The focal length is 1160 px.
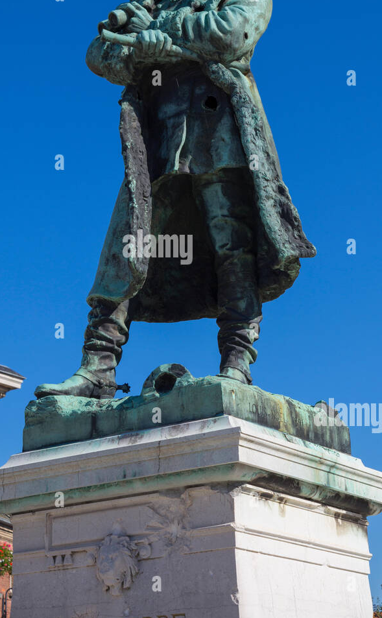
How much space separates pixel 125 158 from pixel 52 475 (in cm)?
165

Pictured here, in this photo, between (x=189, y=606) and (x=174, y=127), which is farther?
(x=174, y=127)

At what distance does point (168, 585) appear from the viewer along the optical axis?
505cm

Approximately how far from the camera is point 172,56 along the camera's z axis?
19.6 feet

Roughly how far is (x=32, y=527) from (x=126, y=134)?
2044 millimetres

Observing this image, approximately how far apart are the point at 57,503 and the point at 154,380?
74 centimetres

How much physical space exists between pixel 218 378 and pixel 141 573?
0.94 meters

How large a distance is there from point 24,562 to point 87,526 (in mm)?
399

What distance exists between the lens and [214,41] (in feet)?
19.2

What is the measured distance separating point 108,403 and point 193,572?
1021 mm

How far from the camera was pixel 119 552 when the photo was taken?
5.15 meters

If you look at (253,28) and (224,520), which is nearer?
(224,520)

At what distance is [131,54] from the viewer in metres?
6.04

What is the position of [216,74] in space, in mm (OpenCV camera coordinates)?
(131, -1212, 5972)

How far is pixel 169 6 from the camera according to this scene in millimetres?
6242

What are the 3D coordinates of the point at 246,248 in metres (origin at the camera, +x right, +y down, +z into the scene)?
(0.29, -0.31, 6.01)

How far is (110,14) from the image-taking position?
6.05m

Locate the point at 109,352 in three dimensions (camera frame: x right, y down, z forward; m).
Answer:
(-0.42, 0.23, 6.00)

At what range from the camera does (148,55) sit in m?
5.94

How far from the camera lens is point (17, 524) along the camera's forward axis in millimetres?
5633
